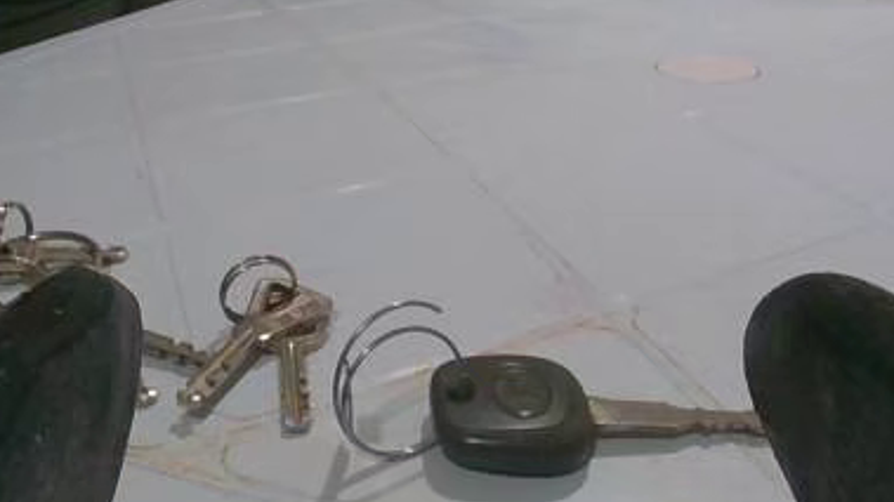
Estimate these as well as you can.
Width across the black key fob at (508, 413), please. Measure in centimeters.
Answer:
About 3.2 centimeters
